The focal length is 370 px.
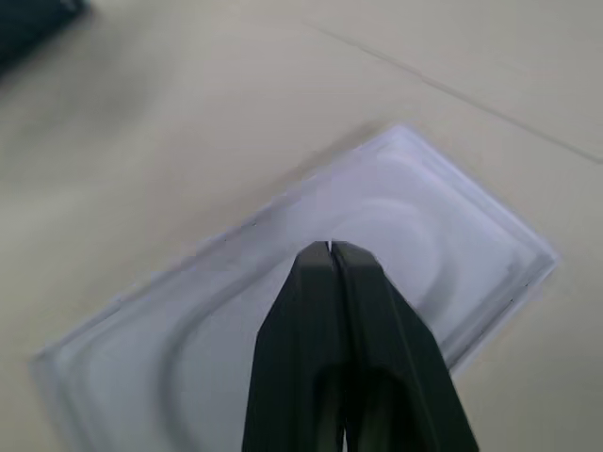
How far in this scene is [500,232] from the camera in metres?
0.152

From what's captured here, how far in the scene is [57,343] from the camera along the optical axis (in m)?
0.130

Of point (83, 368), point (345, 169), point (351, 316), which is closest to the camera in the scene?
point (351, 316)

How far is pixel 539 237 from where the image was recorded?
0.150m

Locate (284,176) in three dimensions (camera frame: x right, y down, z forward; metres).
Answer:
(-0.006, -0.023, 0.170)

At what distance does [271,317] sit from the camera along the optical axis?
0.068 meters

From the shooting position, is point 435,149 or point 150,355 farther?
point 435,149

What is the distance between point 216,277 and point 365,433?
94 mm

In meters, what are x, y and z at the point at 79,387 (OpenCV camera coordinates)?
(-0.072, 0.054, 0.123)

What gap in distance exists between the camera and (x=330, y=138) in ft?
0.598

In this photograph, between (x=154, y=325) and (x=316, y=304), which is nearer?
(x=316, y=304)

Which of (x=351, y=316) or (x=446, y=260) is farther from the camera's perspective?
(x=446, y=260)

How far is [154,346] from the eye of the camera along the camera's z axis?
0.129m

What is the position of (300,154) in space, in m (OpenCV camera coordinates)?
(0.002, -0.034, 0.177)

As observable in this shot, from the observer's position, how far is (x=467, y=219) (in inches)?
6.12

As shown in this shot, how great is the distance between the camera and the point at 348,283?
7.0 cm

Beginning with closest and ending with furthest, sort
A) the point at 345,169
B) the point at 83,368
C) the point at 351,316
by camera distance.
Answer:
the point at 351,316
the point at 83,368
the point at 345,169

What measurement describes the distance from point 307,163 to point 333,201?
0.079 feet

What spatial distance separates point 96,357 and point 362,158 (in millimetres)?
136

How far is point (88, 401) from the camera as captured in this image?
12.0cm

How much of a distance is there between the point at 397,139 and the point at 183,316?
0.127 m

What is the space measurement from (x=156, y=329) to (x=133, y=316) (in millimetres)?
10

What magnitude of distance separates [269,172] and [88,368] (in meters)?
0.104
